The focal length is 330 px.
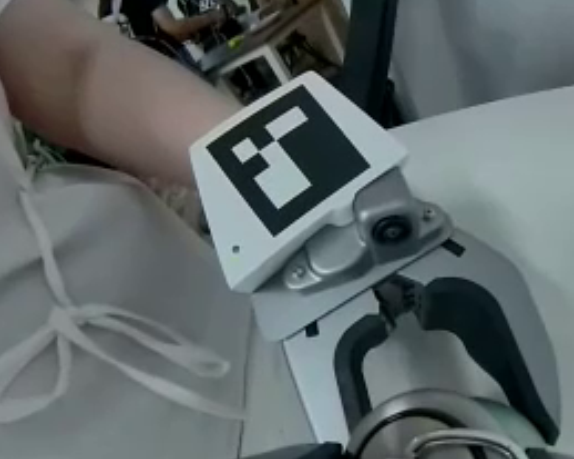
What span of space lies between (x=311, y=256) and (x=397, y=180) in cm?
5.2

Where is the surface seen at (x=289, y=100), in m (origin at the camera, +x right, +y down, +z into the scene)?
(-0.001, -0.062, 0.168)

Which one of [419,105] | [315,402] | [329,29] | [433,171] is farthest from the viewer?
[329,29]

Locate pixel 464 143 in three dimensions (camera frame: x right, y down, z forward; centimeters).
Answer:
(20.0, -11.1, 36.1)

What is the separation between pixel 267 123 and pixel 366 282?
89mm

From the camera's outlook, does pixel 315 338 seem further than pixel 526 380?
Yes

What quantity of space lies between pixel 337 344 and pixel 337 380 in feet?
0.054

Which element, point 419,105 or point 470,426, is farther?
point 419,105

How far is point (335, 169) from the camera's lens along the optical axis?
0.151 metres

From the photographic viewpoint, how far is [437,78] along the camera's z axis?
1.113 meters

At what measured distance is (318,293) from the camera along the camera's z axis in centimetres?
16.3

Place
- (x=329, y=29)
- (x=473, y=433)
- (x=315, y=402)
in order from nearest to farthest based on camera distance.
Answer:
(x=473, y=433)
(x=315, y=402)
(x=329, y=29)

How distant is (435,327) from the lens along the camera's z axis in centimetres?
16.9

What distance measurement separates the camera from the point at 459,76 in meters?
1.053

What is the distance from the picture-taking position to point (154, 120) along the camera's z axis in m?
0.282

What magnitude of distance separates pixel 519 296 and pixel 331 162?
0.353 ft

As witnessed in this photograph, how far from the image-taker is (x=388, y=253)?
15.3cm

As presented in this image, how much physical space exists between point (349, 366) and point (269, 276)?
57 millimetres

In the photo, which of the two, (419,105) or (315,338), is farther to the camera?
(419,105)

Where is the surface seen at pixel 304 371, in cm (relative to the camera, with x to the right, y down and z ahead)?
(0.5, 6.4, 15.0)

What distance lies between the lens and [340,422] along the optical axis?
13.2 cm

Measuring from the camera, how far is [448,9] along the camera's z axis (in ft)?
3.002

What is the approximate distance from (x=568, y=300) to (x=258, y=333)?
0.309m
